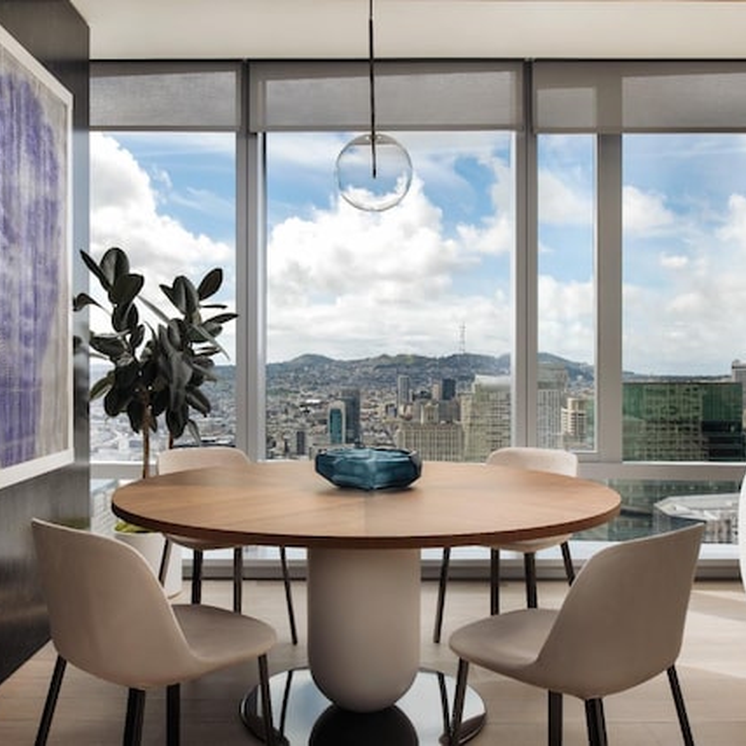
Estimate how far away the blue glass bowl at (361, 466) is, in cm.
222.3
